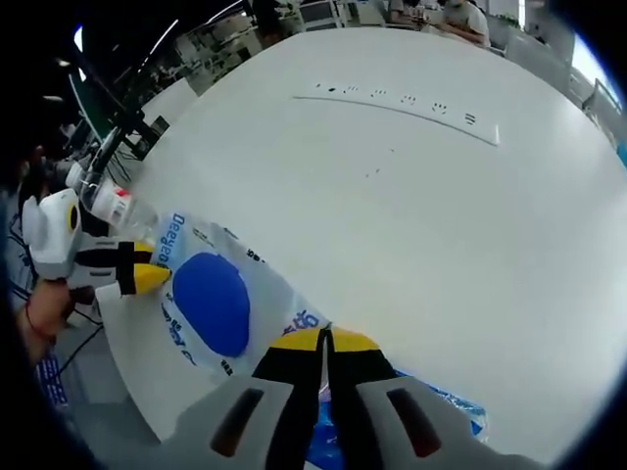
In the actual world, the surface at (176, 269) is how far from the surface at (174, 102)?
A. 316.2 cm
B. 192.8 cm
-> B
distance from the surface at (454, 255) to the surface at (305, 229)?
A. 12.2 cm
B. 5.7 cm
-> A
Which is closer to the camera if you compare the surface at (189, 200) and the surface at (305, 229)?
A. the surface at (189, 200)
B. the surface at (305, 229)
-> B
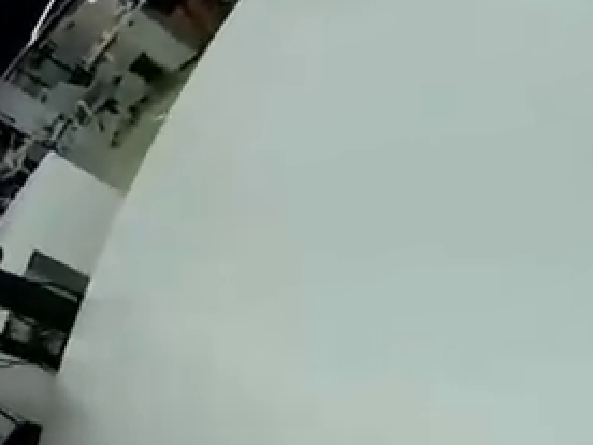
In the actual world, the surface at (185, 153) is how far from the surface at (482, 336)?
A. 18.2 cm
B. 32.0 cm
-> B
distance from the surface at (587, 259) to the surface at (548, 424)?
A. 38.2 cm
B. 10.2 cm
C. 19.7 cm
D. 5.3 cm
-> D
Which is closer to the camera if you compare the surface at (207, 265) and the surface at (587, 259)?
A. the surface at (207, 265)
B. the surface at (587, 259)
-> B
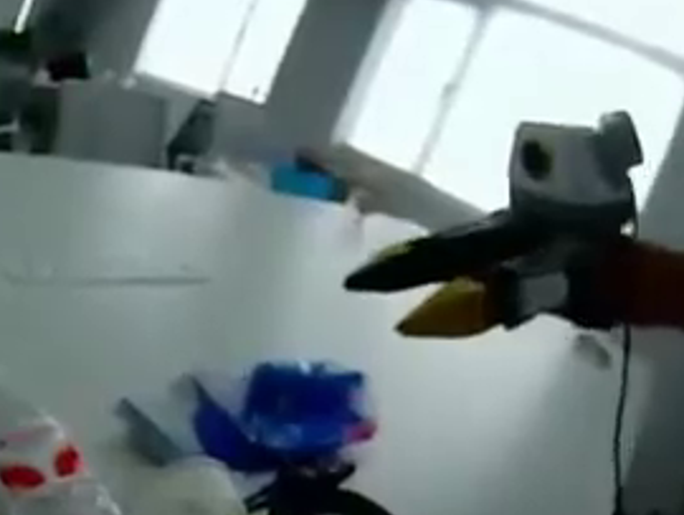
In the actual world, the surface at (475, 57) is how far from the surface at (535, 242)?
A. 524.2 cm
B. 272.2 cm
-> B
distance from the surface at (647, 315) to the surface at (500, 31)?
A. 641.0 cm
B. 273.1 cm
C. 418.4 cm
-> B
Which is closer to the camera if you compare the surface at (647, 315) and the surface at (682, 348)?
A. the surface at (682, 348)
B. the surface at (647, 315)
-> B
